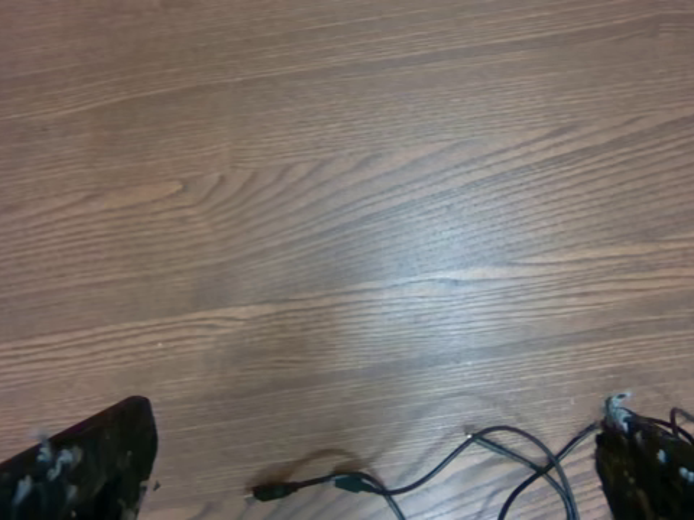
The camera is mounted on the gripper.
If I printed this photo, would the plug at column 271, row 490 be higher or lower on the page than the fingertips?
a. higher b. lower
b
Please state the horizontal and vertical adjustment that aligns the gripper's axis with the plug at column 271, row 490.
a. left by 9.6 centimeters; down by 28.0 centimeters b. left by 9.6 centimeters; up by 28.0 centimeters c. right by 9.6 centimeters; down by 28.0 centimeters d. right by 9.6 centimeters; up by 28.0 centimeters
a
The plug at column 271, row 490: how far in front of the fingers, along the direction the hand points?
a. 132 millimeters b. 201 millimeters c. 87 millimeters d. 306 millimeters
b
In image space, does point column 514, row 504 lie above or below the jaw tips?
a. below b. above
a
